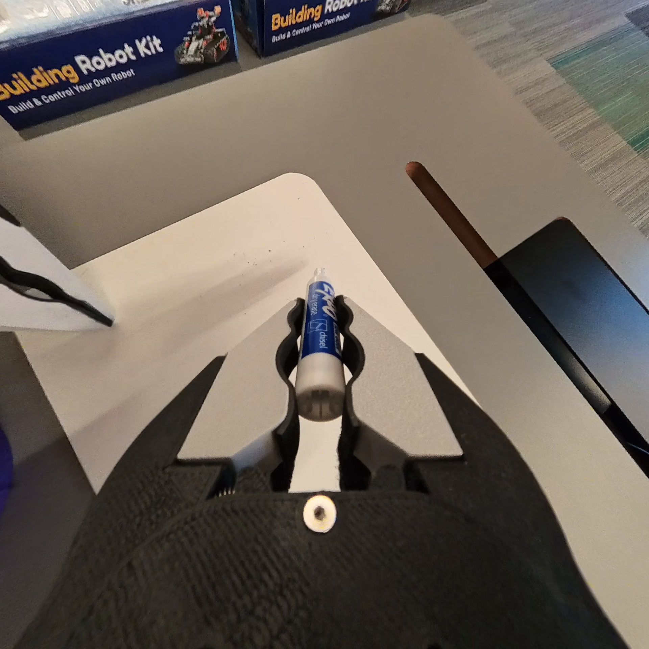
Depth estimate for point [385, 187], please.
~9.4 inches
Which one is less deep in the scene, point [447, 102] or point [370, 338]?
Point [370, 338]
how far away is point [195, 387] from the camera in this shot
~3.2 inches
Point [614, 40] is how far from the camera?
~67.3 inches
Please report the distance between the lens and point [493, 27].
~61.9 inches
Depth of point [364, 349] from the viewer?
~3.8 inches
